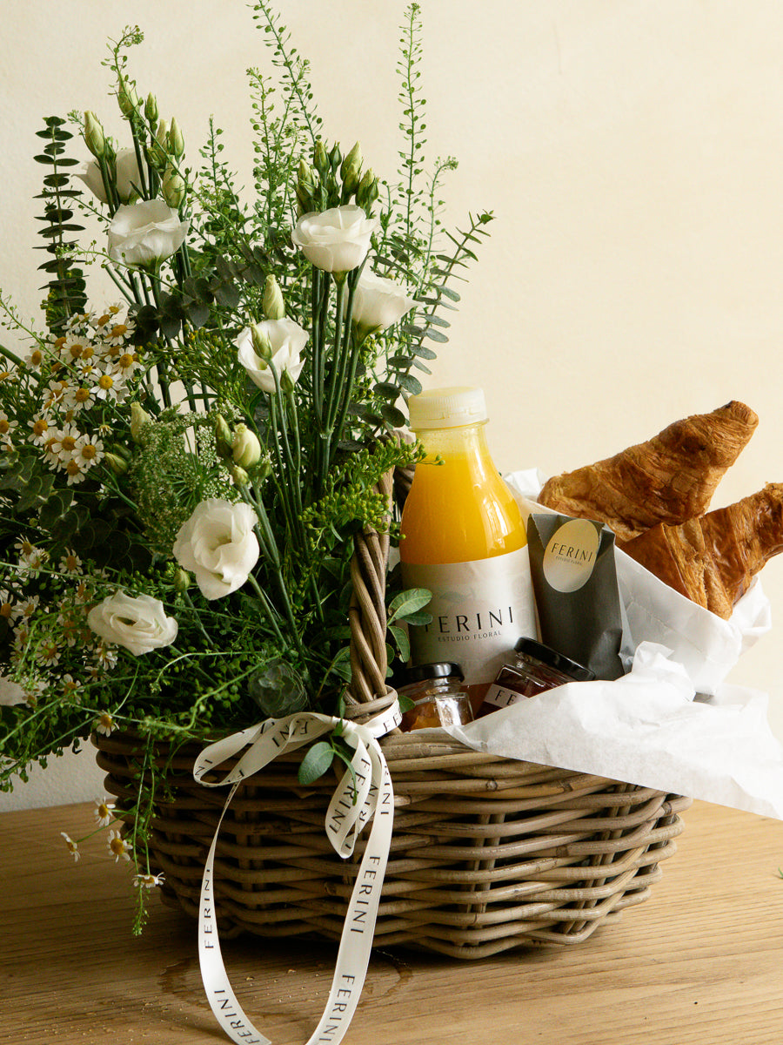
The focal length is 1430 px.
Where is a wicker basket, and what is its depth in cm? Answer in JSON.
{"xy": [442, 841], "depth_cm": 74.8}
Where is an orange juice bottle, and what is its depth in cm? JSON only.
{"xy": [463, 542], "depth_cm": 84.0}
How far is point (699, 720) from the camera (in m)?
0.765
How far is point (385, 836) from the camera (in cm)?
72.3
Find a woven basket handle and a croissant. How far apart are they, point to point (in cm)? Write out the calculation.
Woven basket handle: at (369, 610), depth ≈ 72.9 cm
Croissant: at (656, 475), depth ≈ 93.2 cm
Gap in the image plane ≈ 19.9 cm
Depth gap = 93.2 - 72.9 = 20.3 cm
Total distance = √(gap in the image plane² + depth gap²) = √(19.9² + 20.3²) = 28.4 cm
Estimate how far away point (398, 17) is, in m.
1.141
